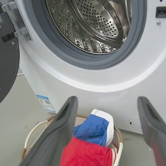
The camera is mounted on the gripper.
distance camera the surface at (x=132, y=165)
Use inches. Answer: 20.5 inches.
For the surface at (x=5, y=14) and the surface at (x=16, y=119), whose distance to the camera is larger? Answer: The surface at (x=16, y=119).
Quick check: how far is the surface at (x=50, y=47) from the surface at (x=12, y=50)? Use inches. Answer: 4.6 inches.
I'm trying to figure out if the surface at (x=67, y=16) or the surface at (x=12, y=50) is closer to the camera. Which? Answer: The surface at (x=12, y=50).
